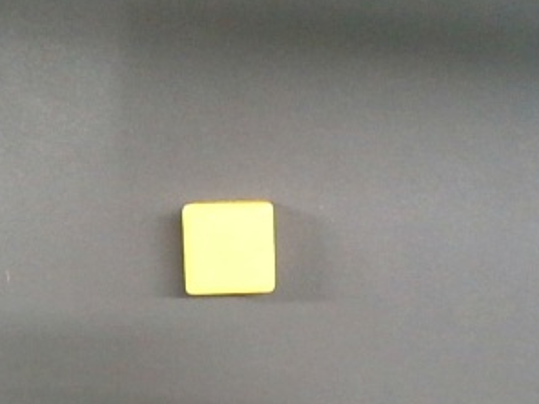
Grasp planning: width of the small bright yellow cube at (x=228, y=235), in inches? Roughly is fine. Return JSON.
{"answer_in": 2}
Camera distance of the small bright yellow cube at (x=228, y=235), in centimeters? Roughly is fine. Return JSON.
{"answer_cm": 39}
